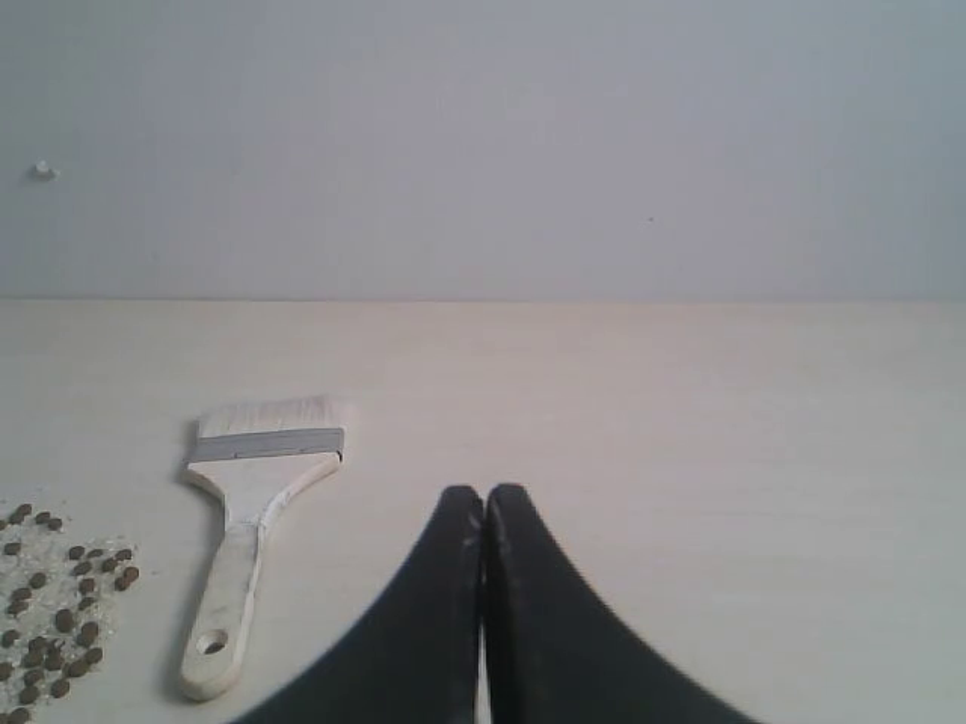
> Give me the depth of the brush at (260, 453). Roughly is fine.
49 cm.
> The brush at (260, 453) — left of the gripper or not? Yes or no?
Yes.
